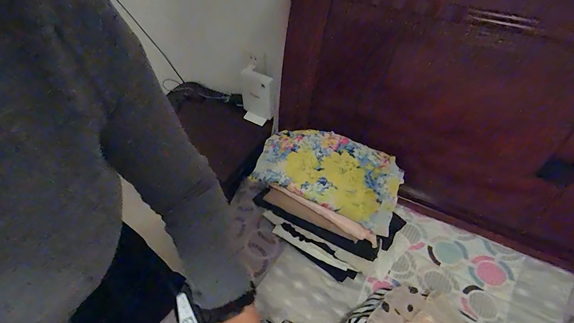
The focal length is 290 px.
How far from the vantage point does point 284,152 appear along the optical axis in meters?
0.72

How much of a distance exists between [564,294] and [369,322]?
505 mm

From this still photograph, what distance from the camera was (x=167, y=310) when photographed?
65.5 centimetres

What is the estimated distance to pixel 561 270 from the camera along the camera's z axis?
73.5 centimetres

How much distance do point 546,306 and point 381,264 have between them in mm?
393

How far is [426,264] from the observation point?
0.77 metres

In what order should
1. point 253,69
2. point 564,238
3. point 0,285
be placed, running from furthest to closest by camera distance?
point 253,69 → point 564,238 → point 0,285

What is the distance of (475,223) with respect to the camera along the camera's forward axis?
0.80m

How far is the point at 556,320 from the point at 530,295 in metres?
0.07

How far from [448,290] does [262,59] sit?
33.75 inches

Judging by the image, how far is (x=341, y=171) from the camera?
65.1cm

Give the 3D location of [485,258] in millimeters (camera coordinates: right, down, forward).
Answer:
(524, 255, 758)

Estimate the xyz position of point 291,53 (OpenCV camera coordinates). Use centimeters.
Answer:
(1.3, -33.6, 89.2)

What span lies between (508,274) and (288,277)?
56.5cm

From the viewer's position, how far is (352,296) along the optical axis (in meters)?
0.72

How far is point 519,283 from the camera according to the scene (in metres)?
0.72

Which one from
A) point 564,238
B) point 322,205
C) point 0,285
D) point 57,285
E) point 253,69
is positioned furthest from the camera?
point 253,69

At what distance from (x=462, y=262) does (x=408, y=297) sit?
19.4 centimetres

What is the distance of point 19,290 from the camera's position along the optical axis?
0.18 metres

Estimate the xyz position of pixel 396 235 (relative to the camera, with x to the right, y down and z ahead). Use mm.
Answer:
(299, 203, 786)

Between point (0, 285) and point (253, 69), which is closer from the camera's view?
point (0, 285)

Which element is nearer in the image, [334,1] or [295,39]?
[334,1]

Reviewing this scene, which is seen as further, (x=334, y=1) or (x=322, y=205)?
(x=334, y=1)
